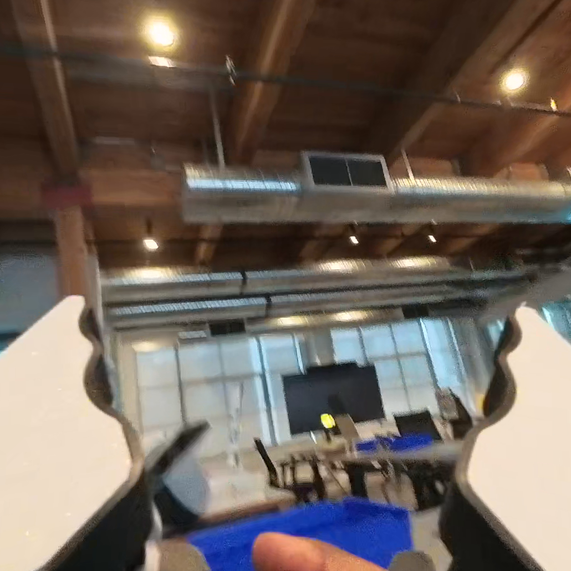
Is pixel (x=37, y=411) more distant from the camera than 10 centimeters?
No
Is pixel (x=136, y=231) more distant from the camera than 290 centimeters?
Yes
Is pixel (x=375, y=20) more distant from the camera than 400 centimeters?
No
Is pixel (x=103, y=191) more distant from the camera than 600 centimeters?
No
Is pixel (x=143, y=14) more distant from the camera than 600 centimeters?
No
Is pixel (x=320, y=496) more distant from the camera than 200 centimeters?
Yes
